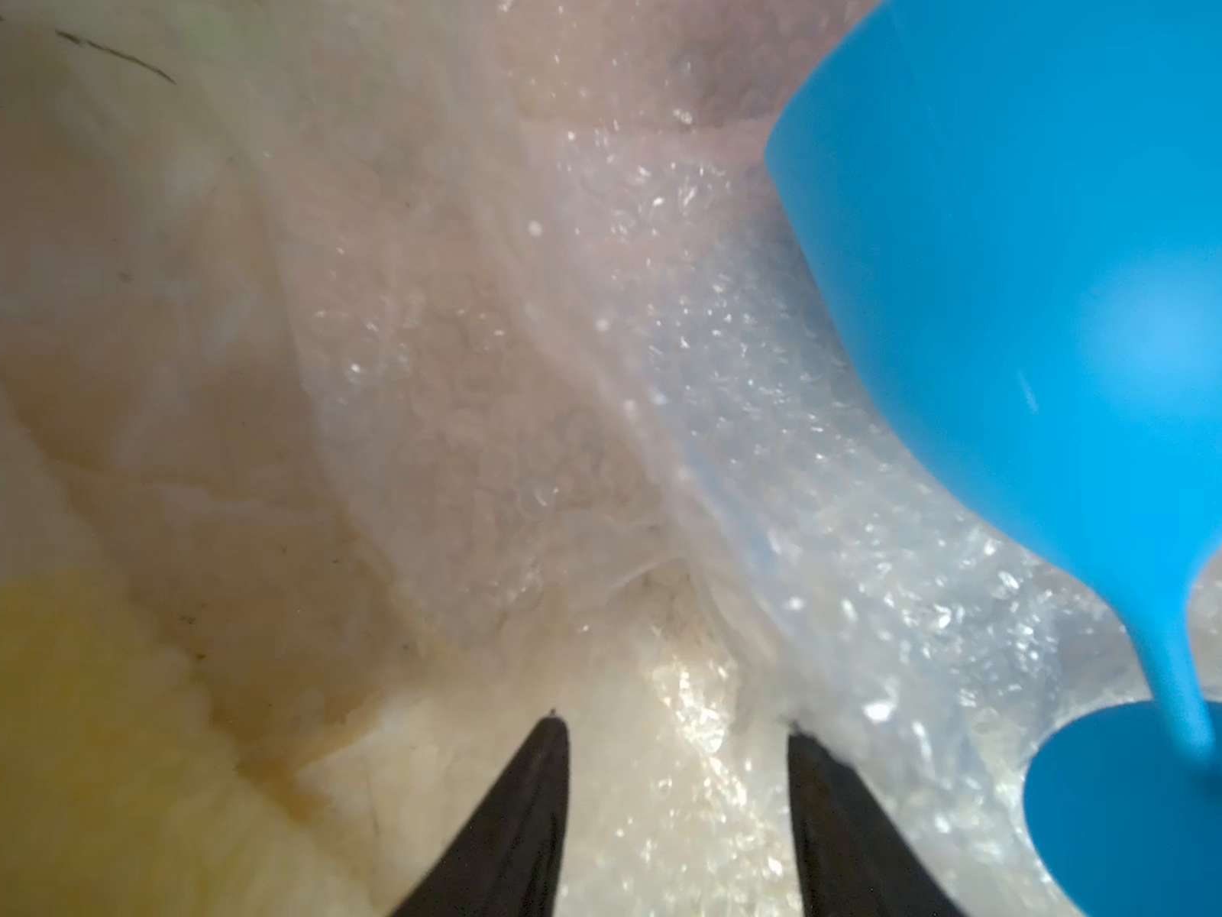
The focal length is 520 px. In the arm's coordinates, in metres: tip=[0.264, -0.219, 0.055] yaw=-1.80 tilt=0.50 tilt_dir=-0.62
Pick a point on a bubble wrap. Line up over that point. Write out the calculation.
Bubble wrap: pixel (648, 529)
Where the gripper would land: (642, 656)
Error right in the picture ≈ 0.002 m
Error up in the picture ≈ 0.031 m
Picture right, in the arm's axes = (cos(yaw), sin(yaw)) = (cos(-1.80), sin(-1.80)) = (-0.227, -0.974)
Picture up, in the arm's axes = (-sin(yaw), cos(yaw)) = (0.974, -0.227)
Move = error right * picture right + error up * picture up = 0.002 * (-0.227, -0.974) + 0.031 * (0.974, -0.227) = (0.030, -0.009) m
Goal = tip + move = (0.264, -0.219) + (0.030, -0.009) = (0.294, -0.228) m
Distance to move = sqrt(0.030^2 + (-0.009)^2) = 0.031 m
Lined up already (within 0.02 m)? 0.031 >= 0.02, so no
